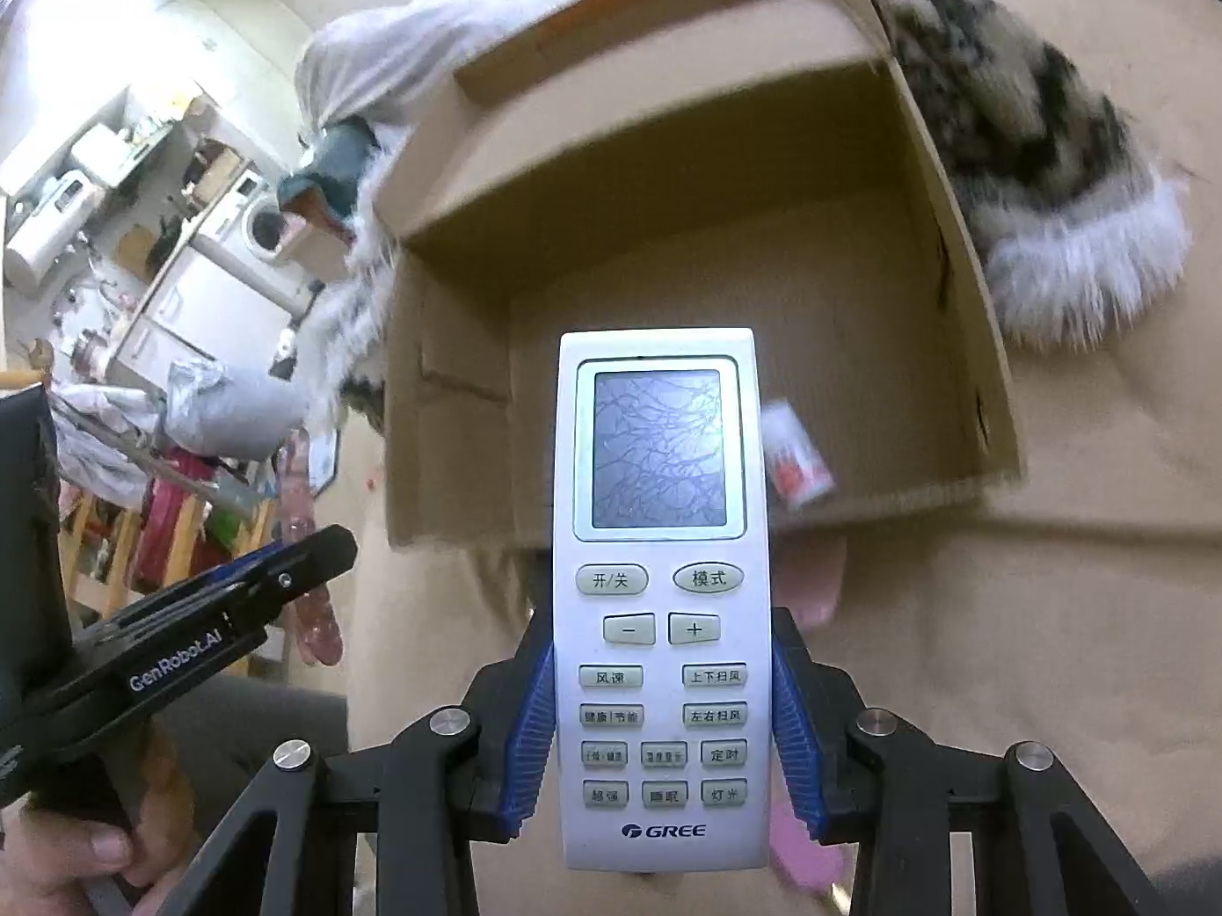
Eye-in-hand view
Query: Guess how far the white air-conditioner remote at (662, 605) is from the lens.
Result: 10.5 centimeters
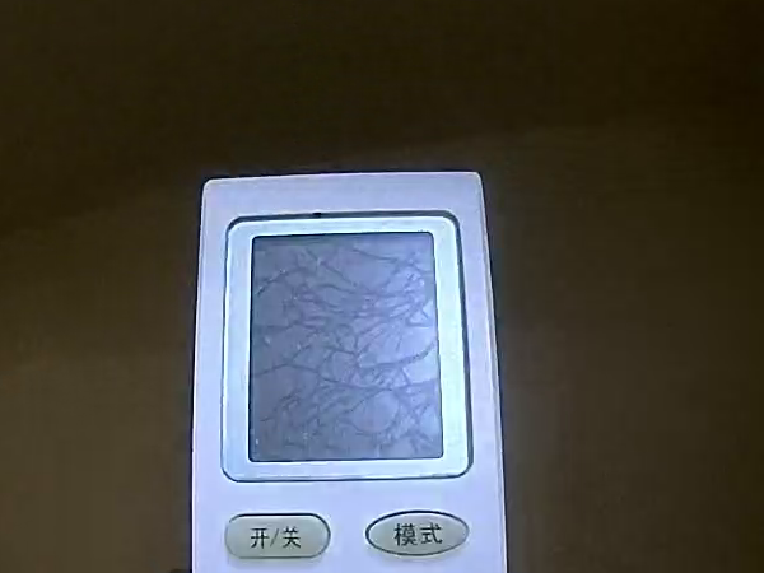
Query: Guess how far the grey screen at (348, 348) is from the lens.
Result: 11.2 centimeters
